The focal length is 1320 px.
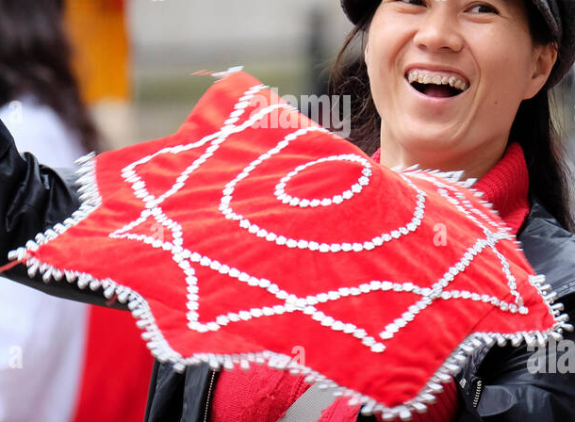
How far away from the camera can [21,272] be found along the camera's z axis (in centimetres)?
143

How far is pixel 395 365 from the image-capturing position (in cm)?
114

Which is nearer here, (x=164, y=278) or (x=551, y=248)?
(x=164, y=278)

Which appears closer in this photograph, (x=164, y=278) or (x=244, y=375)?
(x=164, y=278)

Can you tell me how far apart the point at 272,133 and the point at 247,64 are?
28.1 feet

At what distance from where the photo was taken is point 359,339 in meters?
1.16

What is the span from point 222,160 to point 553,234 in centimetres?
41

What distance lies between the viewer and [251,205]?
1.28 meters

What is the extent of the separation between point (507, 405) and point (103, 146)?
1.44 m

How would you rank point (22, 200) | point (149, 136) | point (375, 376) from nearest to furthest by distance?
point (375, 376)
point (22, 200)
point (149, 136)

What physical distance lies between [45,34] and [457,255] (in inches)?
57.2

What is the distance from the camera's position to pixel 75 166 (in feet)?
4.98

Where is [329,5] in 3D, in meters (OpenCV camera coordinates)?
(0.33, -1.62, 10.28)

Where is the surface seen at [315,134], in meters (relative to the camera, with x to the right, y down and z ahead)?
(0.03, -0.08, 1.30)

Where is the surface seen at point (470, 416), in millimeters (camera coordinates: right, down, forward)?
(165, 185, 1192)

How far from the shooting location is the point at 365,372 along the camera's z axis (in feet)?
3.75

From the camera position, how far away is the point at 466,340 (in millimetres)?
1197

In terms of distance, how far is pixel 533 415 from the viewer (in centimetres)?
130

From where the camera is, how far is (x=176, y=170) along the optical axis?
4.44 feet

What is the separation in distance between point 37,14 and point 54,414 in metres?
0.76

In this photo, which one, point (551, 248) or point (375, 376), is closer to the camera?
point (375, 376)

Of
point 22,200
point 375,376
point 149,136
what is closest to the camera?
point 375,376

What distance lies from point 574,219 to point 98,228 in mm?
657
